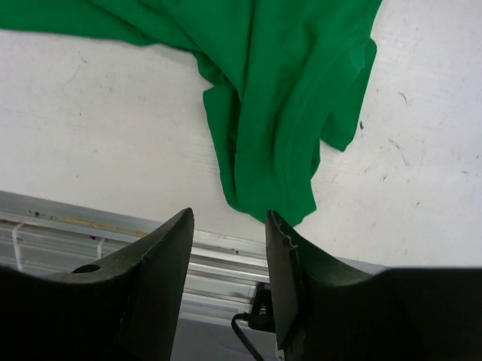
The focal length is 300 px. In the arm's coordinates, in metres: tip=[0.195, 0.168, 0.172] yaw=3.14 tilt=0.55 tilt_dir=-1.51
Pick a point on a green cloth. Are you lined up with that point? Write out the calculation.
Green cloth: pixel (287, 64)
Spot straight below the gripper: (240, 158)
Gap right in the image ≈ 0.039 m
Gap up in the image ≈ 0.079 m
Image right, in the arm's axes = (cos(yaw), sin(yaw)) = (cos(3.14), sin(3.14)) = (-1.000, 0.002)
Image up, in the arm's axes = (-sin(yaw), cos(yaw)) = (-0.002, -1.000)
Move = gap right × image right + gap up × image up = 0.039 × (-1.000, 0.002) + 0.079 × (-0.002, -1.000) = (-0.039, -0.079) m
New position = tip + move = (0.195, 0.168) + (-0.039, -0.079) = (0.156, 0.089) m
Length of the move = √((-0.039)² + (-0.079)²) = 0.088 m
Lined up (within 0.02 m)? 0.088 ≥ 0.02, so no
